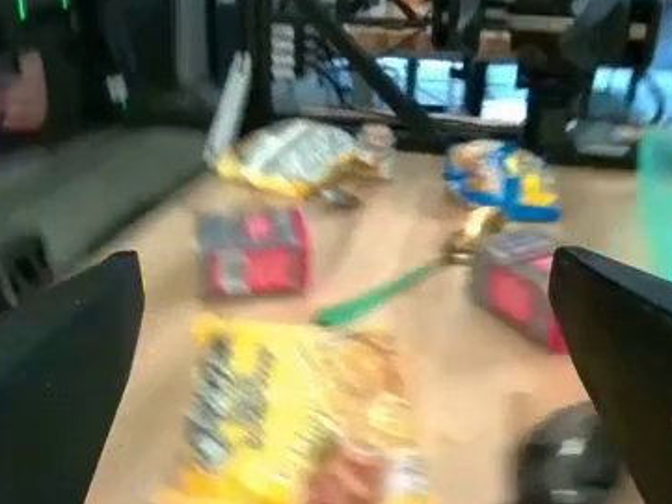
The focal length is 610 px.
| left/right shift for the ramen packet located at <302, 445> | Left: 1 cm |
| the ramen packet located at <302, 445> camera range | 26 cm |
